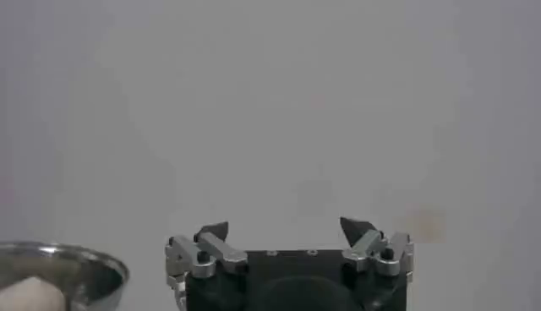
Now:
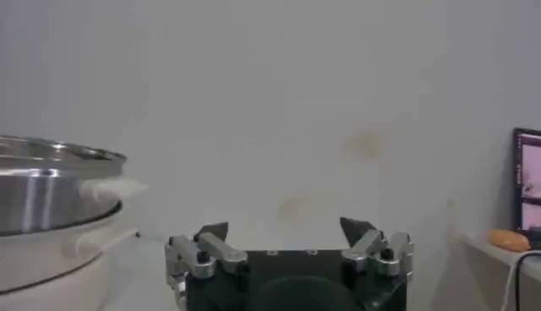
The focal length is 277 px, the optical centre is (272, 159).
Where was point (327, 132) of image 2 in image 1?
[370, 208]
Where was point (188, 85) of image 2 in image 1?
[206, 158]
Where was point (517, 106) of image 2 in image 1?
out of view
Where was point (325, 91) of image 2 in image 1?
[364, 159]
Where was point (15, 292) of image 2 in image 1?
out of view
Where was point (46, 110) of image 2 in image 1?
[56, 187]
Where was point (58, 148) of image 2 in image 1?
[50, 252]
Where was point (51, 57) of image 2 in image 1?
[67, 132]
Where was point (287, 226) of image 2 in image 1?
out of view
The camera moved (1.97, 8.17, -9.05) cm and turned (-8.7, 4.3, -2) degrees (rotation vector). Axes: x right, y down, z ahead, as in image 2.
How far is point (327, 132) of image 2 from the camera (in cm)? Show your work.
In image 1: (370, 208)
Lens distortion: small
Without the rotation = (370, 208) rotated by (8.7, -4.3, 2) degrees = (345, 168)
Disparity in y = 168 − 132 = 36 px
Pixels from centre = 168 − 159 = 9 px
Depth = (focal length × move down − pixels from centre × move ahead) ÷ disparity = (277 × 8.17 − 9 × (-9.05)) ÷ 36 = (2263.09 − (-81.45)) ÷ 36 = 2344.54 ÷ 36 = 65.1 cm
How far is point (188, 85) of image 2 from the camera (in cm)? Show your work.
In image 1: (206, 158)
Lens distortion: small
Without the rotation = (206, 158) rotated by (8.7, -4.3, 2) degrees = (183, 112)
Disparity in y = 112 − 85 = 27 px
Pixels from centre = 112 − 159 = -47 px
Depth = (focal length × move down − pixels from centre × move ahead) ÷ disparity = (277 × 8.17 − (-47) × (-9.05)) ÷ 27 = (2263.09 − 425.35) ÷ 27 = 1837.74 ÷ 27 = 68.1 cm
